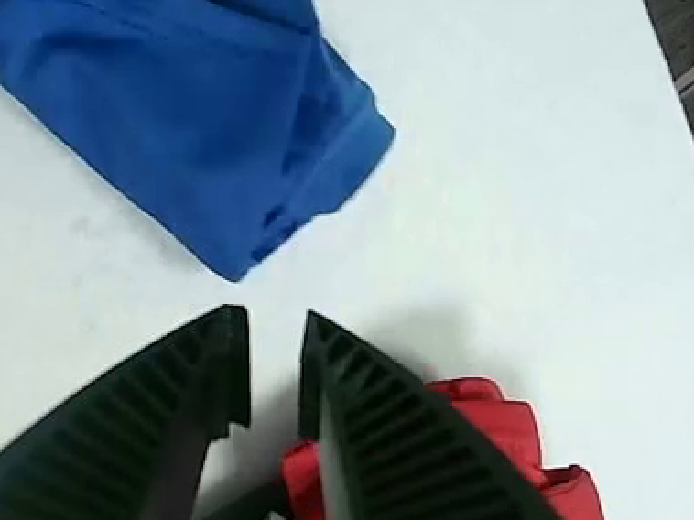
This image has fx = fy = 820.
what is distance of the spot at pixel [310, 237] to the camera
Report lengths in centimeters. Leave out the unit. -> 34.8
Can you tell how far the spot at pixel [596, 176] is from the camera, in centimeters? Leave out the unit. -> 42.6
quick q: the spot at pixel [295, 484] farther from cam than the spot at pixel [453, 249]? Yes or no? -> no
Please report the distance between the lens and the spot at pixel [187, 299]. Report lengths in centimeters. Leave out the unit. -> 32.3
